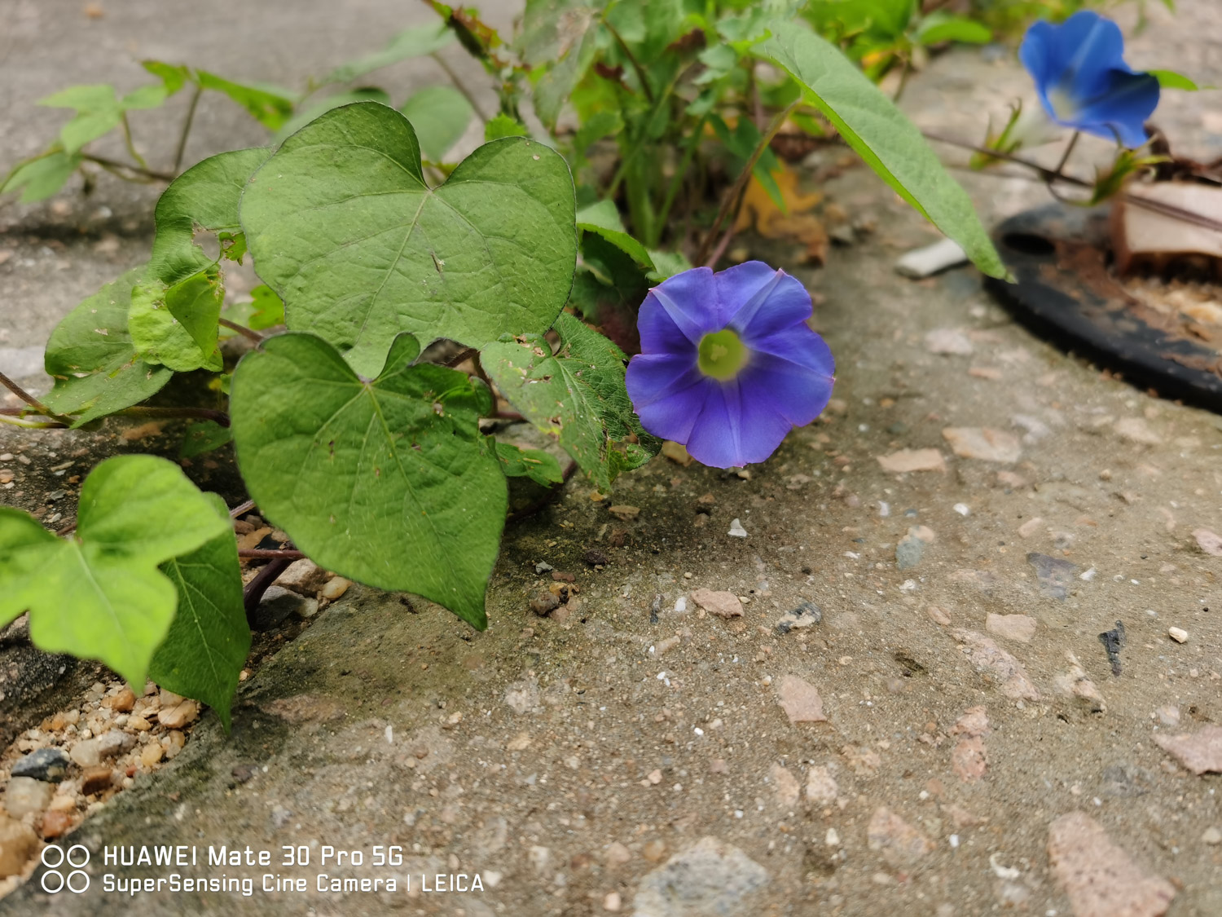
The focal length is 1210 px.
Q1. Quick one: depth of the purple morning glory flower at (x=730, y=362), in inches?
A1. about 11.9in

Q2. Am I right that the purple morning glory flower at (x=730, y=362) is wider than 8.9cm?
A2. no

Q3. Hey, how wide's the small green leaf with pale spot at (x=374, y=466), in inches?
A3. about 2.6in

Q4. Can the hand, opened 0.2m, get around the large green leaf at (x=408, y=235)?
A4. yes

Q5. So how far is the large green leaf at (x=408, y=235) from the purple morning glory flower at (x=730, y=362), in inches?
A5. about 3.4in

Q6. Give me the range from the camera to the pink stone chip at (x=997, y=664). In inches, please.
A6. about 11.0in

